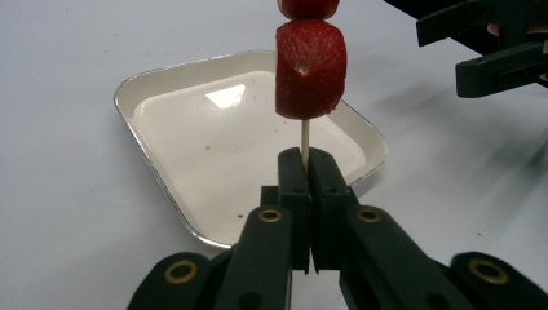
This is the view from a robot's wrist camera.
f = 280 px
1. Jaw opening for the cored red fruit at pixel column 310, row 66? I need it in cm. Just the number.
2.1
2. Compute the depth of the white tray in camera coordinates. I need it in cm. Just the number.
19.5
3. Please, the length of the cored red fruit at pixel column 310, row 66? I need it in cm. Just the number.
2.9
